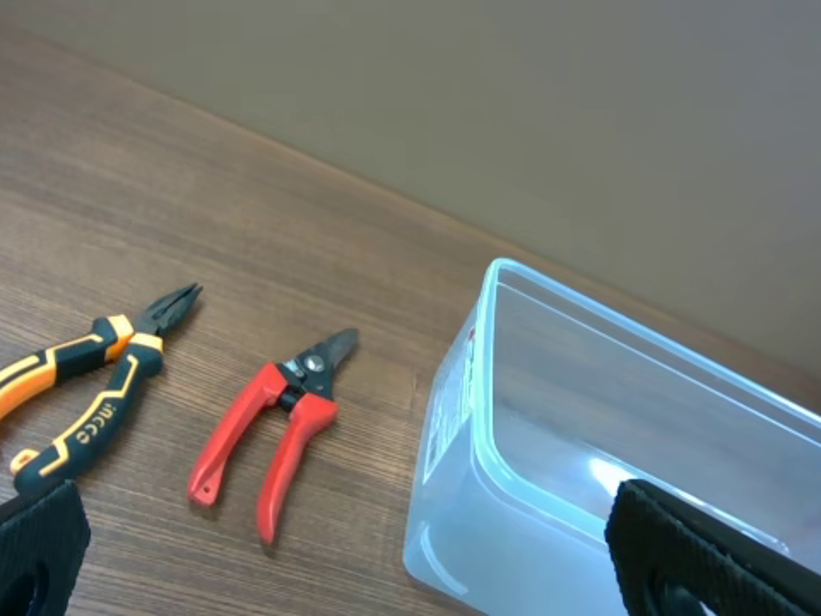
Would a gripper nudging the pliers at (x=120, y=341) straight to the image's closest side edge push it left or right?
Left
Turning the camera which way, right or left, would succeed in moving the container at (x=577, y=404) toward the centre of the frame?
Right
